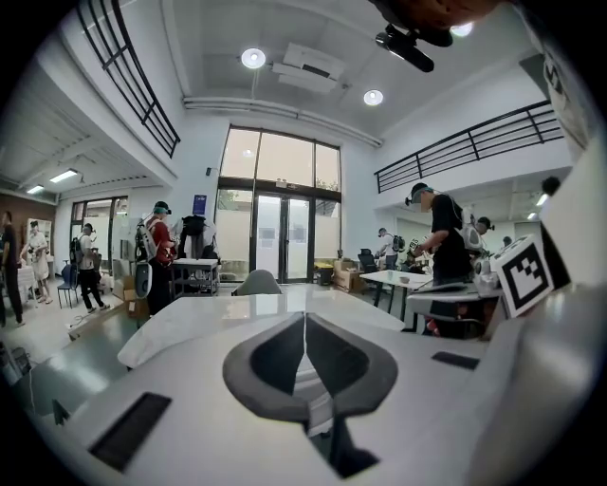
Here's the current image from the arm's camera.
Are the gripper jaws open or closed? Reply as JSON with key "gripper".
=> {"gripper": "open"}
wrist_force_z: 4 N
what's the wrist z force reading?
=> 4 N
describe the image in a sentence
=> A fisheye wrist view shows dark gripper fingers over a pale table, with several people in caps and backpacks around a white room with tall glass doors and a black-and-white square marker at the right.
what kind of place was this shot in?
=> It's a bright, high-ceilinged indoor workspace with tables and railed upper levels.
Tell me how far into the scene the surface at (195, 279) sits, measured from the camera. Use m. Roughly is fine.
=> 2.3 m
